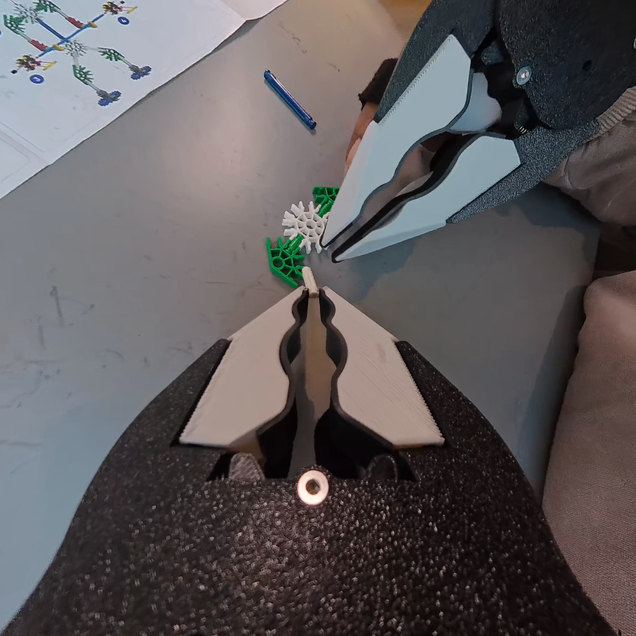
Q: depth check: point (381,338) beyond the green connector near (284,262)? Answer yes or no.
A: no
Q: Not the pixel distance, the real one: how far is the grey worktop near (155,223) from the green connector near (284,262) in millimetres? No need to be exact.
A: ~81 mm
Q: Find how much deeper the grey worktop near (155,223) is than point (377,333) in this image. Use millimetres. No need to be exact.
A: ~62 mm
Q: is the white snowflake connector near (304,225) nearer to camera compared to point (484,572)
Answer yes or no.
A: no
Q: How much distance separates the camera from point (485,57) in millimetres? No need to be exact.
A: ~112 mm
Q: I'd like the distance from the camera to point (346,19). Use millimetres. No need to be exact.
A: ~254 mm
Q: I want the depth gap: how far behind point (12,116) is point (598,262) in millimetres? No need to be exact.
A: ~125 mm
